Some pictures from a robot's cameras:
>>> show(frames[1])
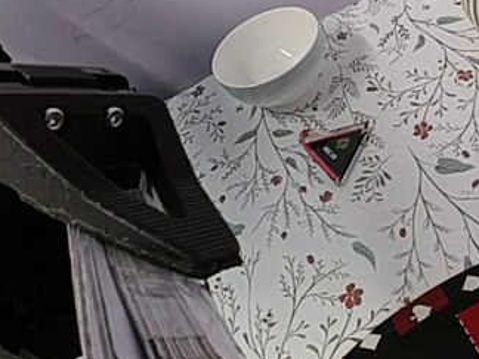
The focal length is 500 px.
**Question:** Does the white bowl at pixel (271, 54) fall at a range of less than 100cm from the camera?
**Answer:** Yep.

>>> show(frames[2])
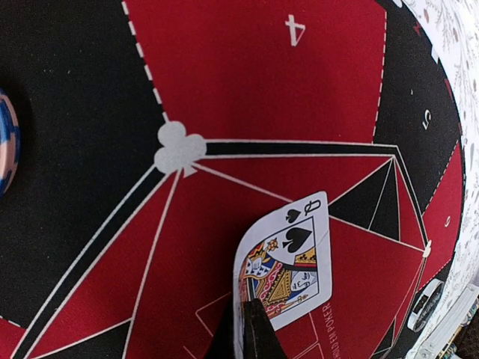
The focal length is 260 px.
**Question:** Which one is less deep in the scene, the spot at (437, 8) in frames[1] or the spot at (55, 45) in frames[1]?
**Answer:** The spot at (437, 8) in frames[1].

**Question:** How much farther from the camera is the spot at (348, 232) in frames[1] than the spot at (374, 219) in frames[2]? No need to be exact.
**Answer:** 28cm.

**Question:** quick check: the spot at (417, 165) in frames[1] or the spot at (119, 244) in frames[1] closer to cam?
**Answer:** The spot at (119, 244) in frames[1].

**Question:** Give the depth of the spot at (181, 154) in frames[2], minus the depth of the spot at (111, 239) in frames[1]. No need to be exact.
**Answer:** -4cm.

